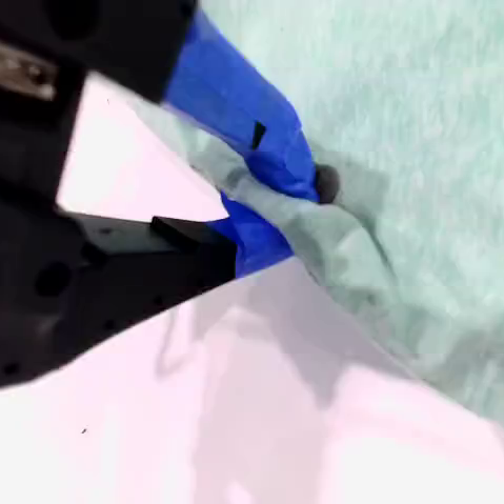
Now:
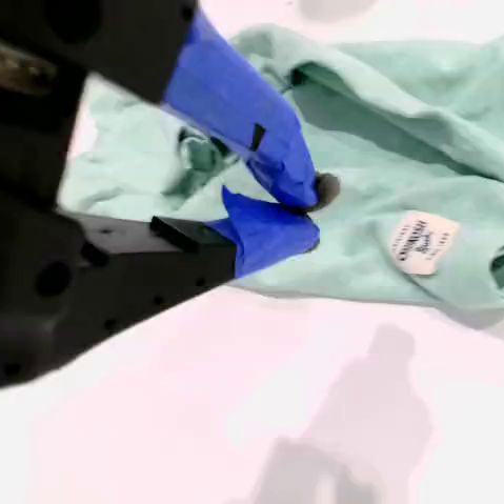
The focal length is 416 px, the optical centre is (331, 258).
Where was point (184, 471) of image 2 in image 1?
[212, 360]
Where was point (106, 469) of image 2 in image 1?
[128, 358]
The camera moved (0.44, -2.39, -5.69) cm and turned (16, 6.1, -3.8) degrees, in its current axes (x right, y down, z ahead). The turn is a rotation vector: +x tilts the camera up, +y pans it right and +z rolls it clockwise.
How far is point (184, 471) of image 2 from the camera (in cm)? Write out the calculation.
Match in image 1: (212, 360)
Lens distortion: small
Corrected for the turn = (212, 360) rotated by (-16, -6.1, 3.8) degrees = (133, 492)
Parallax in x = 133 − 184 = -51 px
Pixels from centre = 133 − 331 = -198 px
Depth = (focal length × move right − pixels from centre × move ahead) / parallax = (416 × 0.44 − (-198) × (-5.69)) / (-51) = (183.04 − 1126.62) / (-51) = -943.58 / (-51) = 18.5 cm
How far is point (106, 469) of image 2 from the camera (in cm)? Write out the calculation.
Match in image 1: (128, 358)
Lens distortion: small
Corrected for the turn = (128, 358) rotated by (-16, -6.1, 3.8) degrees = (30, 487)
Parallax in x = 30 − 106 = -76 px
Pixels from centre = 30 − 331 = -301 px
Depth = (focal length × move right − pixels from centre × move ahead) / parallax = (416 × 0.44 − (-301) × (-5.69)) / (-76) = (183.04 − 1712.69) / (-76) = -1529.65 / (-76) = 20.1 cm
